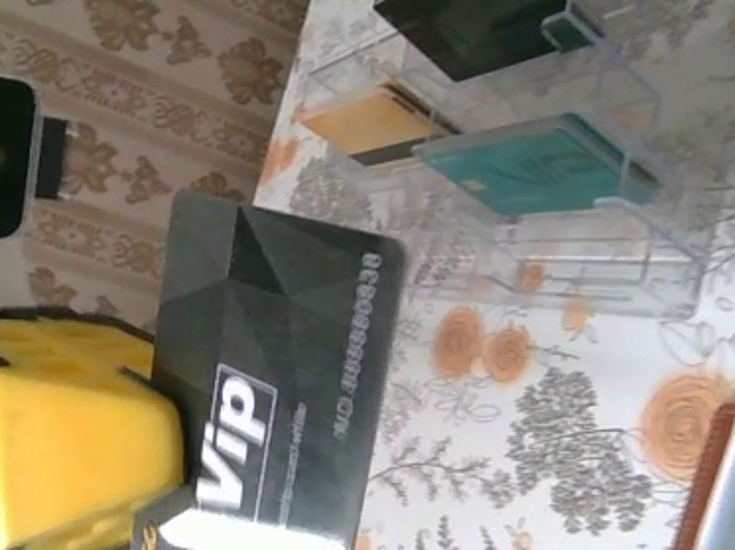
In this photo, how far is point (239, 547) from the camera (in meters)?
0.125

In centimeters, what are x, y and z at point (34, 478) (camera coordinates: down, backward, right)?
(3.6, -13.1, -6.0)

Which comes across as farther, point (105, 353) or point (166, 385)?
point (105, 353)

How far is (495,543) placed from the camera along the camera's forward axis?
352 millimetres

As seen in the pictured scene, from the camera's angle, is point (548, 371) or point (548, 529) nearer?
point (548, 529)

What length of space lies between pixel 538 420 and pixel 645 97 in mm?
149

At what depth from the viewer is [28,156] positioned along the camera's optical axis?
0.189 metres

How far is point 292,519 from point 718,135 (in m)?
0.270

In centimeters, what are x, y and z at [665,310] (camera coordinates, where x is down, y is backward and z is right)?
(1.5, -31.7, 11.8)

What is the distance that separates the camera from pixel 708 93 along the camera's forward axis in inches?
13.10

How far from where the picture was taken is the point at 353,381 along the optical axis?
0.110 m

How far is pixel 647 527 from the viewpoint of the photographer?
0.963 feet

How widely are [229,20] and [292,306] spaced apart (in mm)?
725

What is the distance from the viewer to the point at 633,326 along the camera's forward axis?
1.076 feet

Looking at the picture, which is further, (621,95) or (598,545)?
(621,95)

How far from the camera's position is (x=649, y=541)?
0.291 meters

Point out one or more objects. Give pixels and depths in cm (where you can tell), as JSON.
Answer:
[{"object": "clear tray", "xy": [584, 233]}, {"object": "gold-tan card", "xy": [371, 125], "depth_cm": 39.3}, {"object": "teal card", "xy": [536, 164], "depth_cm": 31.5}]
